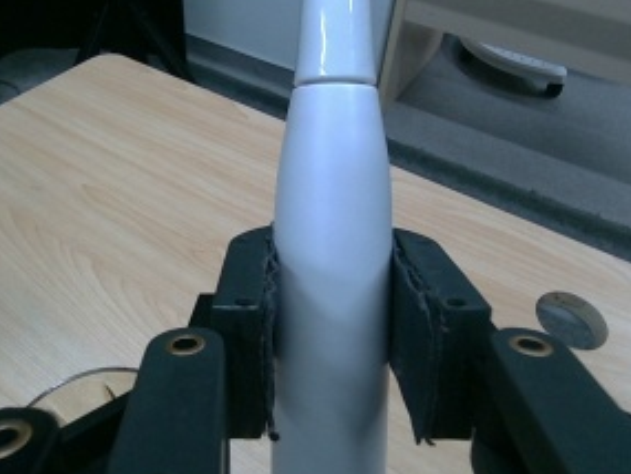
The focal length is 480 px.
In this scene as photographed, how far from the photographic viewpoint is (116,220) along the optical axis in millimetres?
379

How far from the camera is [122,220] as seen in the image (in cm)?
38.0

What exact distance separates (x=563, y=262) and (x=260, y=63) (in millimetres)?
1392

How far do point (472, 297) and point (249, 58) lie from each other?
165.2cm

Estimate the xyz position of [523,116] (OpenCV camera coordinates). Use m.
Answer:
(0.660, -0.385, 1.564)

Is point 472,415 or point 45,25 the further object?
point 45,25

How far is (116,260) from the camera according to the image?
35.3 centimetres

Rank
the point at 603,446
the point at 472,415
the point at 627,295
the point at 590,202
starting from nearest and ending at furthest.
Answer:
the point at 603,446 → the point at 472,415 → the point at 627,295 → the point at 590,202

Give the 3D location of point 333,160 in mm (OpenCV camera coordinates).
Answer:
(3, -14, 87)

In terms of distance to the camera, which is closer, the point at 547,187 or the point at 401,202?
the point at 401,202

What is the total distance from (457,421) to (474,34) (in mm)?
1334

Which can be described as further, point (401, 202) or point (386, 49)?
point (386, 49)

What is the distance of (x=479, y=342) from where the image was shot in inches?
2.97

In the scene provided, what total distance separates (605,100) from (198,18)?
4.610 feet

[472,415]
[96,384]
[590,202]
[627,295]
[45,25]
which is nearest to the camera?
[472,415]

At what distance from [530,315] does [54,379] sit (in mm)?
324

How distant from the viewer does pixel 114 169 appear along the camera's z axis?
1.373ft

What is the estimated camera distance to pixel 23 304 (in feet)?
1.057

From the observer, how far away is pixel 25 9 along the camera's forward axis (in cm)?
138.3

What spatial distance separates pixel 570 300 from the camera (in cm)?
36.7

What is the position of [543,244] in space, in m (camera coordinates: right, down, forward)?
(0.184, 0.006, 0.400)

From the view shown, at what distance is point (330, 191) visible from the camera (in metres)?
0.088

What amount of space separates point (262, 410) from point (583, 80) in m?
2.015
